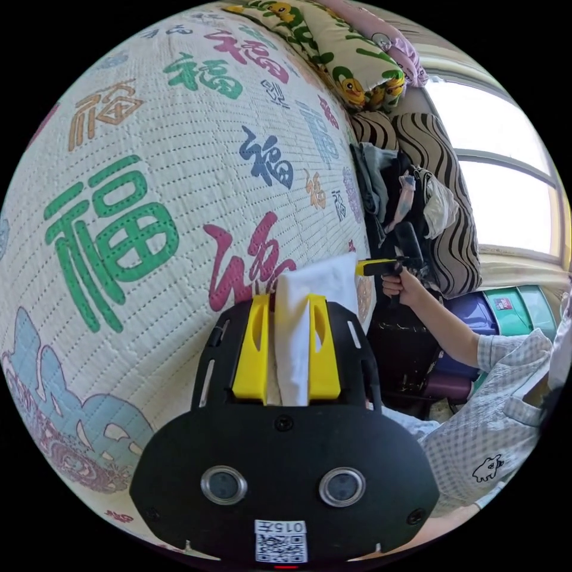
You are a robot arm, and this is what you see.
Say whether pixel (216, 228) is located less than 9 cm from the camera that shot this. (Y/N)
N
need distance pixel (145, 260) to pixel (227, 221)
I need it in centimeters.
About 8 cm
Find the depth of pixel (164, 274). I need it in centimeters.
About 11 cm
